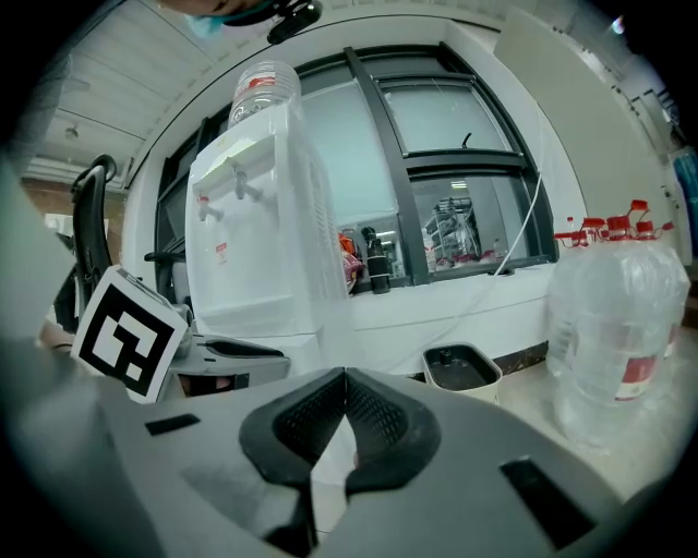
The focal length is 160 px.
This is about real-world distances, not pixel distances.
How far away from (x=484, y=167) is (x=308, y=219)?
1138mm

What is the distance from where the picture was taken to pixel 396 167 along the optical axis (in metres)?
0.72

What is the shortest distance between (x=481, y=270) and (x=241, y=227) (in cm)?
98.4

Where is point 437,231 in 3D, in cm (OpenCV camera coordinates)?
(58.9, -35.7, 98.8)

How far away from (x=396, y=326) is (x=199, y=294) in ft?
1.81

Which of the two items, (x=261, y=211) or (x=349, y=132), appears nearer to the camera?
(x=261, y=211)

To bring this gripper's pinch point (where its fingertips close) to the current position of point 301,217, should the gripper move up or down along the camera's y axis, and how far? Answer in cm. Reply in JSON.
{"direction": "up", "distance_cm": 15.6}

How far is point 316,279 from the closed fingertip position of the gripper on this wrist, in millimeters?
171

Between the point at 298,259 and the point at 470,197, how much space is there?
1.31 m

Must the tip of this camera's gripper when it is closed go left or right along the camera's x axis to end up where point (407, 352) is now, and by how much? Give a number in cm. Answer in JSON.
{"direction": "right", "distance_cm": 20.5}

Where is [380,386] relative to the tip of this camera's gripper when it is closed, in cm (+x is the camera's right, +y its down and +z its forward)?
(2.3, 0.0, -2.9)

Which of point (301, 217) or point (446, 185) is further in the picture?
point (446, 185)

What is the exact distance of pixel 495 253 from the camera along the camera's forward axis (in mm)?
1009

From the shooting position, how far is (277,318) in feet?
0.74

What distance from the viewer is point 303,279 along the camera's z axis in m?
0.22

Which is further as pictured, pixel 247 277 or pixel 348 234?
pixel 348 234

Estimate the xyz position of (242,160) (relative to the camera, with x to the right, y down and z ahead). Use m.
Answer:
(-0.201, -0.236, 0.235)

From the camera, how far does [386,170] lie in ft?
2.66

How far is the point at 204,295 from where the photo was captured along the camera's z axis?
0.28 m

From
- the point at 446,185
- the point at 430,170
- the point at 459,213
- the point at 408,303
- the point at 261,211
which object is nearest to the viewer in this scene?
the point at 261,211

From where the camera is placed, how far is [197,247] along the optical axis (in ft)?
0.91

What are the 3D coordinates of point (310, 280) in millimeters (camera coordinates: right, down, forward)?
(-57, -6, 235)

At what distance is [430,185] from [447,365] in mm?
990

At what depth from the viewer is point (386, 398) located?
0.07 m

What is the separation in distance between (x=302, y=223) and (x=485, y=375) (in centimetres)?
55.5

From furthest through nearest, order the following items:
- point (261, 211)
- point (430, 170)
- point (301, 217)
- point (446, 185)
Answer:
point (446, 185)
point (430, 170)
point (261, 211)
point (301, 217)

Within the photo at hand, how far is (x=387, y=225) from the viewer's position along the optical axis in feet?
2.86
